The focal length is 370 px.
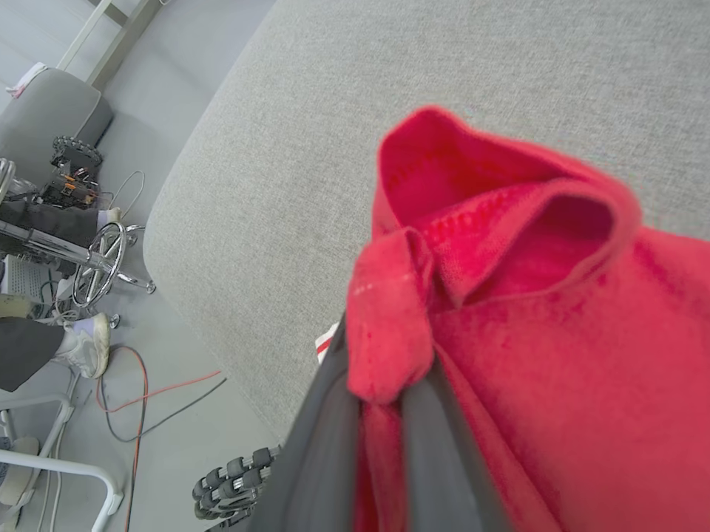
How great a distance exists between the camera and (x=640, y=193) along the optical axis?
13.8 centimetres

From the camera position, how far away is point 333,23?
1.042 ft

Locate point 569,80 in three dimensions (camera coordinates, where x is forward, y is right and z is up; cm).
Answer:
(17.9, 10.9, 9.5)

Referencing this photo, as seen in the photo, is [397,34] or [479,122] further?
[397,34]

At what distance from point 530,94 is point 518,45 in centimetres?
4.2

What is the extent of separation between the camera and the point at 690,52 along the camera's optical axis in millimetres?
143

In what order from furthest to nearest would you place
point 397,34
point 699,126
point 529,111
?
point 397,34 > point 529,111 > point 699,126

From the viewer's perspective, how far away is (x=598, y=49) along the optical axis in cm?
17.3

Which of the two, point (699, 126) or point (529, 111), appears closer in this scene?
point (699, 126)

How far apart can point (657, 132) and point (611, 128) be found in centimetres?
1.8

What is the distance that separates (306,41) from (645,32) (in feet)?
0.876

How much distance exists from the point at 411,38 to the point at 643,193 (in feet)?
0.642

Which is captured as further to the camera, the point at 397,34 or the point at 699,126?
the point at 397,34

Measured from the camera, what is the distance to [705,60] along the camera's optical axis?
0.139 metres

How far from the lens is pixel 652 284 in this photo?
120mm

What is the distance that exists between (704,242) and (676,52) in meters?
0.092

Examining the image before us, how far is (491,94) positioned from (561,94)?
4.0 centimetres

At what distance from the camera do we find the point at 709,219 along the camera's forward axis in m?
0.121

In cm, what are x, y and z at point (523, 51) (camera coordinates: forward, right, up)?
(20.4, 9.8, 12.5)

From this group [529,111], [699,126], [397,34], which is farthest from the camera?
[397,34]

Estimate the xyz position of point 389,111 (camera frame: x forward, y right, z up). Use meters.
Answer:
(0.247, 0.024, 0.106)

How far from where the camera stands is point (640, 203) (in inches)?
5.41

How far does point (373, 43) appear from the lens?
27.9 centimetres
